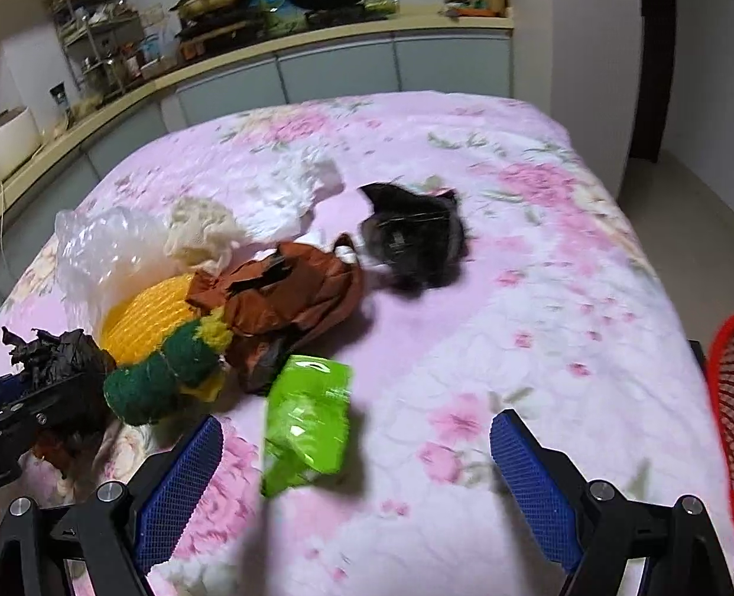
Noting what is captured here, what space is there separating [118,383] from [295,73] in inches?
44.64

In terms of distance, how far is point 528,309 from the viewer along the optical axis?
6.88 inches

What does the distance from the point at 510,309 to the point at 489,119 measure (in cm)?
29.5

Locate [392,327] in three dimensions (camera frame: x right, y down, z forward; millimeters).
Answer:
(13, 15, 184)

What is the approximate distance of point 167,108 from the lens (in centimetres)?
99.6

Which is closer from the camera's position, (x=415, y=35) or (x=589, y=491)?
(x=589, y=491)

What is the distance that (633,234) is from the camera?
21.9 cm

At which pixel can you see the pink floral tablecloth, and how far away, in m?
(538,299), 0.178 m

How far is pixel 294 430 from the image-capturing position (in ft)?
0.38

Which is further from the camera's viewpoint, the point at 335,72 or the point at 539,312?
the point at 335,72

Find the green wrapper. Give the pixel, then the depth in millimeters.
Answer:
(307, 429), 115 millimeters

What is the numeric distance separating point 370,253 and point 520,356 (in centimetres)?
9.1

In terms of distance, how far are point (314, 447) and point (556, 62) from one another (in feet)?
3.42

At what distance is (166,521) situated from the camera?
2.64 inches

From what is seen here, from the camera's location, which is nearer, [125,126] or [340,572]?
[340,572]

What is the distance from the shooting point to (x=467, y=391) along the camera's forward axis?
0.15m

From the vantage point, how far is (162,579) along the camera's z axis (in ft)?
0.33

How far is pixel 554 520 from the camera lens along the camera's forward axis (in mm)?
65

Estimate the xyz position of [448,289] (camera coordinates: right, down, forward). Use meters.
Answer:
(0.044, -0.005, 0.195)

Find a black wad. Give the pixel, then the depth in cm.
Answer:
(413, 234), 17.9 cm
